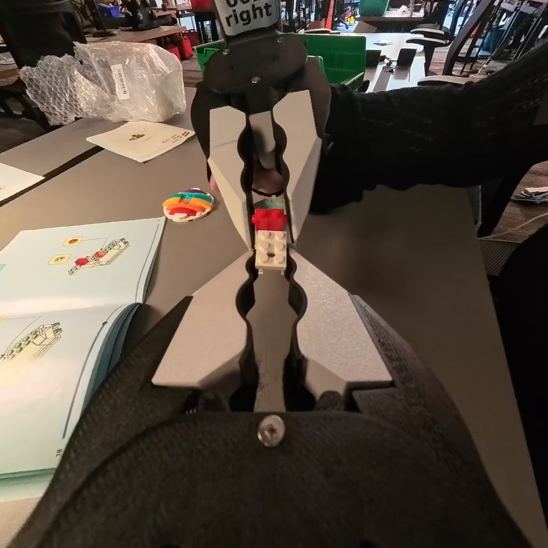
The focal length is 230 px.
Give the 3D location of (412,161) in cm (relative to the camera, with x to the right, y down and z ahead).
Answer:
(15.7, -12.8, 26.2)

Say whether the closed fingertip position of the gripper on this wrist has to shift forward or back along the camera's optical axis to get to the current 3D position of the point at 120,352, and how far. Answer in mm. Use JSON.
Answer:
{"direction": "forward", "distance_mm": 28}

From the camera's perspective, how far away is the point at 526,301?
0.618ft

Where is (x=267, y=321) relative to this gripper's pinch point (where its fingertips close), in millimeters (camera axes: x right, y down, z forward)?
(-6, 55, 42)

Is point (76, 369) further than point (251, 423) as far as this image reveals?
Yes

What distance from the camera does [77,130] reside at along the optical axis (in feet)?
1.543

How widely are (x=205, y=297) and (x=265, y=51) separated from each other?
0.179m

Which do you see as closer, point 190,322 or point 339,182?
point 190,322

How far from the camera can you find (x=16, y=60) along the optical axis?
1.264 metres

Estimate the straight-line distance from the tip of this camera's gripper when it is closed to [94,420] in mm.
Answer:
118

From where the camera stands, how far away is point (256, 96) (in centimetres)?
16.0

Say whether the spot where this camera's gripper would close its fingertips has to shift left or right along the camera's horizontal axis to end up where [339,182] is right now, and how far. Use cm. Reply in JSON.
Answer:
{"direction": "right", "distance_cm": 7.9}

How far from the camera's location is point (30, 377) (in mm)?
141

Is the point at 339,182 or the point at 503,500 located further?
the point at 339,182

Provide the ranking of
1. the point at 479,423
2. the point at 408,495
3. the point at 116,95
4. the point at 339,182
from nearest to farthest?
1. the point at 408,495
2. the point at 479,423
3. the point at 339,182
4. the point at 116,95

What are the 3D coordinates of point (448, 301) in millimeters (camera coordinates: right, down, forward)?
(152, 24, 200)

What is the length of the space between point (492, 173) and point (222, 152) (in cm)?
31.4

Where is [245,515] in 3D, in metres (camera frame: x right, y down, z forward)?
(-0.005, 0.041, 0.039)

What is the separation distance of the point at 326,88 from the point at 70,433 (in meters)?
0.255

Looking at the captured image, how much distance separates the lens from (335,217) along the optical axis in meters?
0.276

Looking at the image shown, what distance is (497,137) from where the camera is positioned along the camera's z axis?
0.772 feet

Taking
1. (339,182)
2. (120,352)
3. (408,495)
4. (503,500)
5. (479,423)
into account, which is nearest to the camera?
(408,495)

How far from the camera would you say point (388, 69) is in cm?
113.7

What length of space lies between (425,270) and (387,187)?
0.141 metres

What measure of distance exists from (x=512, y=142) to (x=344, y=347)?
316mm

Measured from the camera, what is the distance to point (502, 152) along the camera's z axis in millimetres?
243

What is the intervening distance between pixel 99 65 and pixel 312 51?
17.48 inches
